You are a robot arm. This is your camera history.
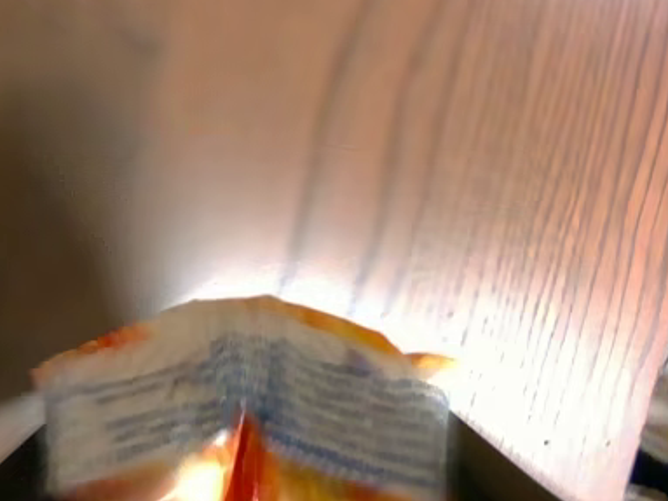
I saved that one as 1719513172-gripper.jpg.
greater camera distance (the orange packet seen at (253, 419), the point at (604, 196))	point at (604, 196)
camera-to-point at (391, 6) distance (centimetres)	16.9
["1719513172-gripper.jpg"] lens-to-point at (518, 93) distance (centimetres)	20.6
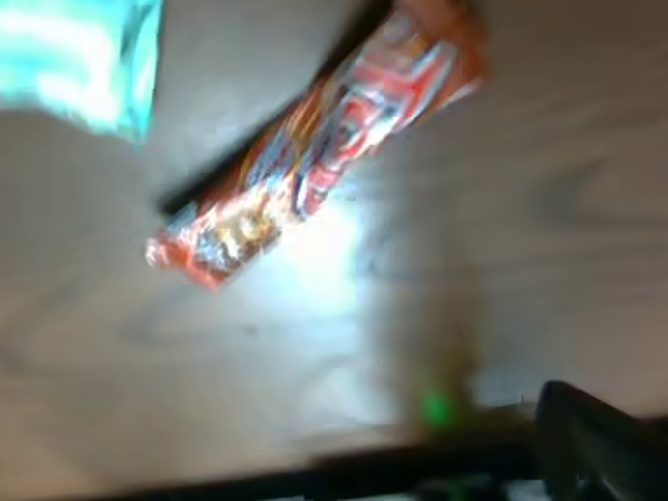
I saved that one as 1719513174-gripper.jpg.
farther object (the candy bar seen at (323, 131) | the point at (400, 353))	point at (400, 353)
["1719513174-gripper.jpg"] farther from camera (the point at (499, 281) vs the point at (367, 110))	point at (499, 281)
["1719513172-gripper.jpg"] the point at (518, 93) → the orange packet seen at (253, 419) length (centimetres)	17.1
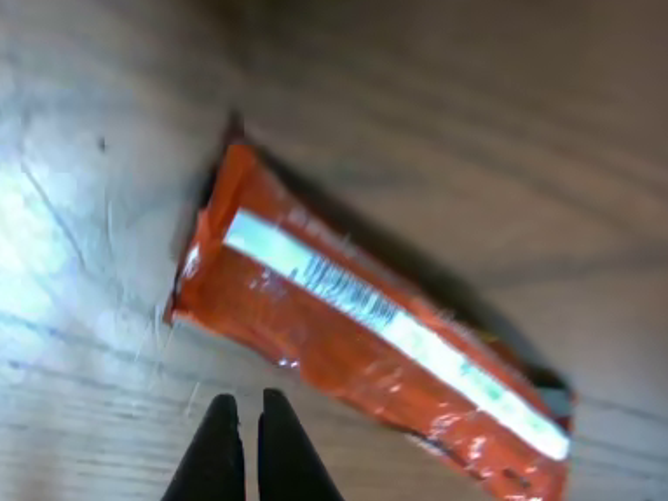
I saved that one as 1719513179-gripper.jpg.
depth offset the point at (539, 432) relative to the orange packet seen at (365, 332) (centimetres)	3.8
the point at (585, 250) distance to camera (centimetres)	20.6
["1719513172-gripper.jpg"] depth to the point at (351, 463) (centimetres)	7.0
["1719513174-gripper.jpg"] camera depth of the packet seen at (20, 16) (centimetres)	18.7
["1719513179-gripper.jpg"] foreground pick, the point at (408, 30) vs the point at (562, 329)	point at (408, 30)
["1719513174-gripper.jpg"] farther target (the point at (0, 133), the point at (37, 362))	point at (37, 362)
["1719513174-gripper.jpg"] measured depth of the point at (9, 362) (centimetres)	33.4
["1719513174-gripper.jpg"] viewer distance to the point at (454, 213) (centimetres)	29.4
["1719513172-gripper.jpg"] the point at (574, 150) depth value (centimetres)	22.9
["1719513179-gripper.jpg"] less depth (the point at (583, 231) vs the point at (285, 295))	point at (285, 295)
